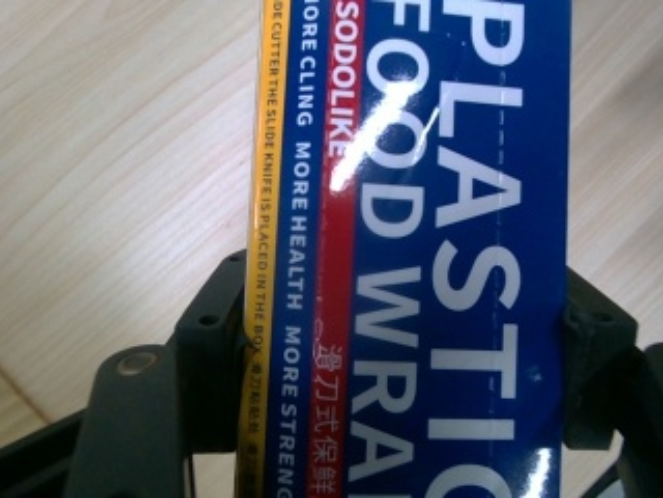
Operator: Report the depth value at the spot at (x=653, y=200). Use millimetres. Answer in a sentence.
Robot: The spot at (x=653, y=200) sits 294 mm from the camera.
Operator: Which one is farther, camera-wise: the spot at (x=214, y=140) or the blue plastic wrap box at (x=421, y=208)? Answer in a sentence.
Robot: From the camera's viewpoint, the farther of the spot at (x=214, y=140) and the blue plastic wrap box at (x=421, y=208) is the spot at (x=214, y=140).
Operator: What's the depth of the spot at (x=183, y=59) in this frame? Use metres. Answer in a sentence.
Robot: Along the camera's viewing axis, the spot at (x=183, y=59) is 0.257 m out.
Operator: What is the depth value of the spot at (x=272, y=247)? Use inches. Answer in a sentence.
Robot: The range from the camera to the spot at (x=272, y=247) is 2.9 in.
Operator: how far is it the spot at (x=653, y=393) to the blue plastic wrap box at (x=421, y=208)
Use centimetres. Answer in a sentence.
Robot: The distance of the spot at (x=653, y=393) from the blue plastic wrap box at (x=421, y=208) is about 4.2 cm.
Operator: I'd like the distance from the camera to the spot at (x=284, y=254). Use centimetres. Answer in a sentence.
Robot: The estimated depth of the spot at (x=284, y=254) from the camera is 7.5 cm.
